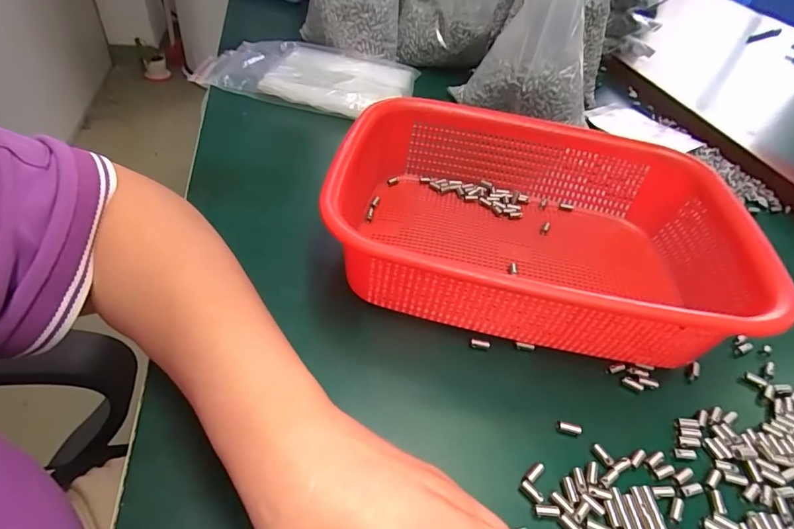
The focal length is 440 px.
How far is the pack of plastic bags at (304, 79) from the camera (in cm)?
53.1
